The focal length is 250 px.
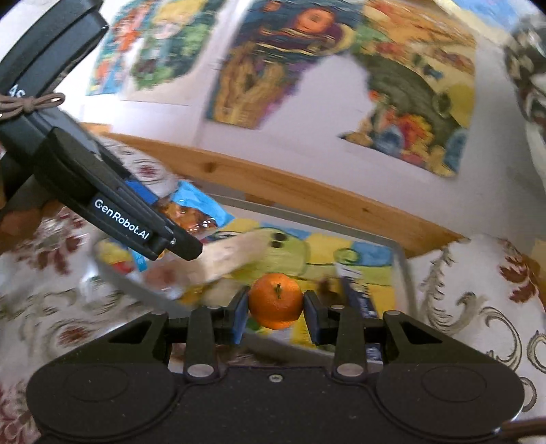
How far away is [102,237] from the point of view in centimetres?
29.0

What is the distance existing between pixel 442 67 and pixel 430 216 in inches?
12.12

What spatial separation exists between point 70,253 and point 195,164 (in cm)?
28.4

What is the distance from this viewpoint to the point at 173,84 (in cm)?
50.4

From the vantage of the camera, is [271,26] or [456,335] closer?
[456,335]

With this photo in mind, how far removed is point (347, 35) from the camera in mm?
382

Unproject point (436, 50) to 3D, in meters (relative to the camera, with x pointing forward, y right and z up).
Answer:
(0.335, 0.325, 0.374)

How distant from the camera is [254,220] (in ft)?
1.412

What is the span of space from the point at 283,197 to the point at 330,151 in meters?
0.132

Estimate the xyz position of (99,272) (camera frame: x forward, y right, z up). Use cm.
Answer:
(27.0, -22.8, -4.8)

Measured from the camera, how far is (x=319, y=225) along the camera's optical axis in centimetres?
41.2

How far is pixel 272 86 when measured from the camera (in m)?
0.451

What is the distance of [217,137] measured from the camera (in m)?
0.507

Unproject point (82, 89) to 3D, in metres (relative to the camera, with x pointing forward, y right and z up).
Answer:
(0.603, -0.700, 0.527)

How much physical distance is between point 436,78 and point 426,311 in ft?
1.410

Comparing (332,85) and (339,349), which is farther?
(332,85)

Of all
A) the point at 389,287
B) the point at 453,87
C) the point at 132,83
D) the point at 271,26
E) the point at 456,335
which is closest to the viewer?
the point at 456,335

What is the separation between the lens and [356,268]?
13.78 inches

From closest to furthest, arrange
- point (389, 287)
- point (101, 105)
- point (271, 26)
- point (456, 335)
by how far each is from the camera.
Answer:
point (456, 335), point (389, 287), point (271, 26), point (101, 105)

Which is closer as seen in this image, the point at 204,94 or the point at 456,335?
the point at 456,335

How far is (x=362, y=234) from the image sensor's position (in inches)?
15.53

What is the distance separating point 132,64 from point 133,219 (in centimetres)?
73.3

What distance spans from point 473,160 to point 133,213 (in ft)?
1.777
